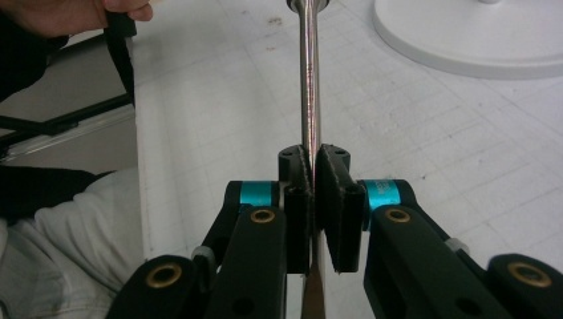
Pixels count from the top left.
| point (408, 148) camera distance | 7.7 in |
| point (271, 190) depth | 3.4 in |
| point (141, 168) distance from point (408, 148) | 7.9 in |
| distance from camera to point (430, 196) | 6.8 in |
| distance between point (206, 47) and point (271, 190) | 11.2 in |
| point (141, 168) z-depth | 9.0 in |
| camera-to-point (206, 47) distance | 12.7 in |
